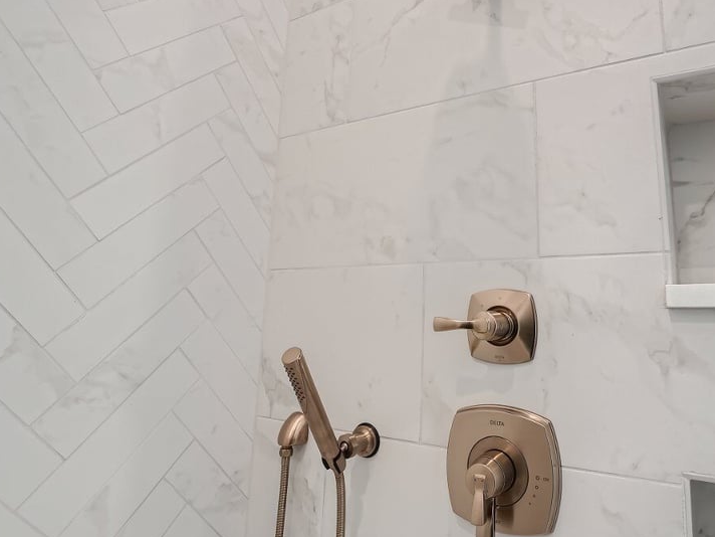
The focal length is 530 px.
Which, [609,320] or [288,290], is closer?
[609,320]

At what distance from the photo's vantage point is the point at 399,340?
0.94m

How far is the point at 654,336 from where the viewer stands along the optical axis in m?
0.68

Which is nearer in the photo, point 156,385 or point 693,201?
point 693,201

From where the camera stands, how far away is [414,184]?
3.14 feet

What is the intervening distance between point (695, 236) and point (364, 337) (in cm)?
59

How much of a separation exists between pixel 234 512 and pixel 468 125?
84cm

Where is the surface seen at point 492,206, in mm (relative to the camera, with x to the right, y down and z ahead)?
(226, -103, 854)

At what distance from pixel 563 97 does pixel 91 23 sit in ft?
2.48

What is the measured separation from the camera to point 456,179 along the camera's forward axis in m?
0.90

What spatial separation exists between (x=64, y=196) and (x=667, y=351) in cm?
89

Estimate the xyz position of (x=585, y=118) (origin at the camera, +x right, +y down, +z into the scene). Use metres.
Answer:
(0.35, -0.23, 0.76)

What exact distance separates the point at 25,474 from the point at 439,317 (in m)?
0.61

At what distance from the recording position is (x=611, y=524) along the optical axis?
70cm

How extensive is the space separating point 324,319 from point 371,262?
0.15m

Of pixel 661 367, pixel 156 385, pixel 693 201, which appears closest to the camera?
pixel 661 367

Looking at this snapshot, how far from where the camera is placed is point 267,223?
117 cm

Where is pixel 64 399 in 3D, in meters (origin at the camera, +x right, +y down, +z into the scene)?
(-0.41, 0.18, 0.86)

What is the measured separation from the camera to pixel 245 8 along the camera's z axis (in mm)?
1132

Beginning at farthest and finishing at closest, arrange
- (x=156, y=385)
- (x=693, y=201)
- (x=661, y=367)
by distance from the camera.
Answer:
(x=156, y=385), (x=693, y=201), (x=661, y=367)

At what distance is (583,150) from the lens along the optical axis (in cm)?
76

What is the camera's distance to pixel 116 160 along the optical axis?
915mm

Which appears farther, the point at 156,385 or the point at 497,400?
the point at 156,385
